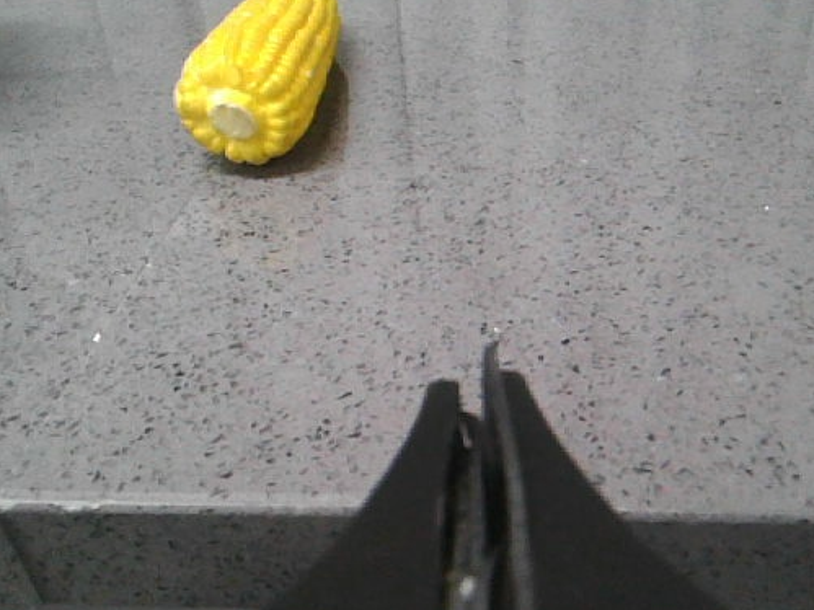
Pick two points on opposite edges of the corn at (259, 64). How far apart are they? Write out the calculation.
Physical size ≈ 4.8 cm
Edges: (203, 42), (321, 89)
Size in the image = √((321 - 203)² + (89 - 42)²) = 127 px
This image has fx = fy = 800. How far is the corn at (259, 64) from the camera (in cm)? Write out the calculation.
Depth = focal length · physical size / size in the image = 800 · 4.8 / 127 = 30.2 cm
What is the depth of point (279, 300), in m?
0.249
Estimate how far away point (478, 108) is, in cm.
36.7
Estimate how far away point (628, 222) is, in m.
0.280
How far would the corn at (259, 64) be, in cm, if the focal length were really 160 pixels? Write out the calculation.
Depth = focal length · physical size / size in the image = 160 · 4.8 / 127 = 6.0 cm
